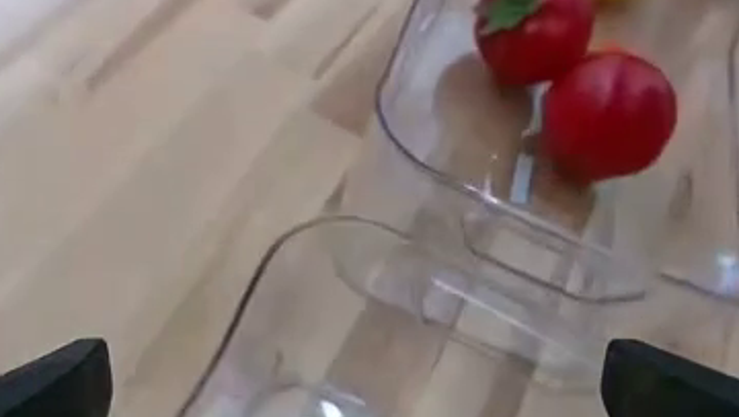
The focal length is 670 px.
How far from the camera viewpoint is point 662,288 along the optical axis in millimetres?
386

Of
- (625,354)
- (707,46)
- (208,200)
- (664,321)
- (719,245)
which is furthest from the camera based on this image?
(707,46)

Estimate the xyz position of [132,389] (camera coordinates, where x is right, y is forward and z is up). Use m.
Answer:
(-0.100, 0.266, -0.076)

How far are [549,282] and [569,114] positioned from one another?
0.10 m

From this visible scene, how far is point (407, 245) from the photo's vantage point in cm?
35.0

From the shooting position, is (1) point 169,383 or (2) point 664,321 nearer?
(1) point 169,383

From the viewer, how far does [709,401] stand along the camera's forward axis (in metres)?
0.09

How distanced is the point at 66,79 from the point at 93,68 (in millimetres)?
16

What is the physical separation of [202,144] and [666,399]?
290 millimetres

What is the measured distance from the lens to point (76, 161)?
0.32 meters

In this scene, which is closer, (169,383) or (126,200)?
(169,383)

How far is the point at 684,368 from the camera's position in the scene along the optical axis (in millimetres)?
94

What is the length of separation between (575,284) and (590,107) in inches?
3.78

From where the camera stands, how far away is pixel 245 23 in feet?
1.33

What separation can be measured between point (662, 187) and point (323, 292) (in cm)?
23.9

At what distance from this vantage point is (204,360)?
283 mm

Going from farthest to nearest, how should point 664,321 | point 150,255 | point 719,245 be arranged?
point 719,245
point 664,321
point 150,255

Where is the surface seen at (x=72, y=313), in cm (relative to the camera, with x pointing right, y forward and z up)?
(-12.9, 27.6, -4.5)

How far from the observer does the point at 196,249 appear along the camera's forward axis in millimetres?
312

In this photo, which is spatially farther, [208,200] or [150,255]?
[208,200]

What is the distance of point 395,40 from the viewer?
17.22 inches

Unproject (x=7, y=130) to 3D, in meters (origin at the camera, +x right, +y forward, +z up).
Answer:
(-0.179, 0.315, 0.039)

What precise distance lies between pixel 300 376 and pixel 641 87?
238mm
